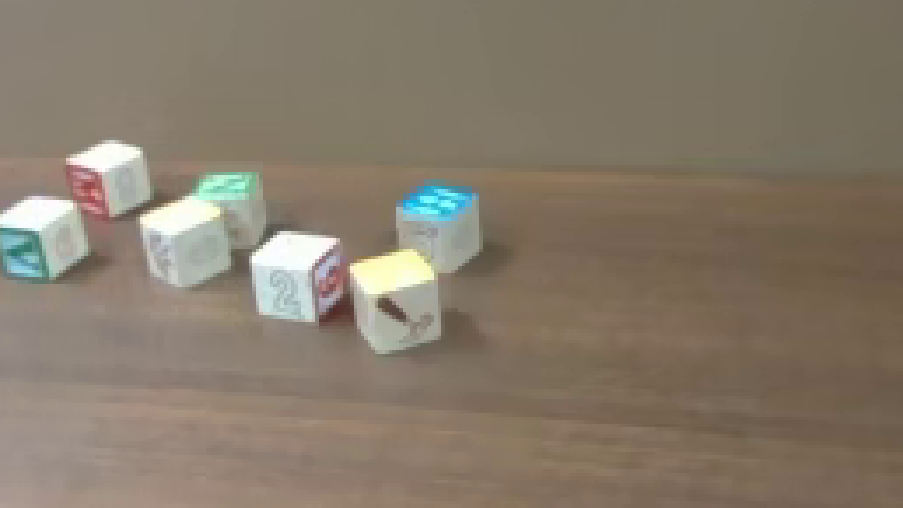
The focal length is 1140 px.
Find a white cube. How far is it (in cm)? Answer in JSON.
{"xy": [299, 264], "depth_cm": 49.4}
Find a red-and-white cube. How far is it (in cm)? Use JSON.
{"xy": [110, 183], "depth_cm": 60.7}
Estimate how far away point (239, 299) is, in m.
0.527
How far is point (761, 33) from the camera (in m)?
0.589
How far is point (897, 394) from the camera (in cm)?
43.3
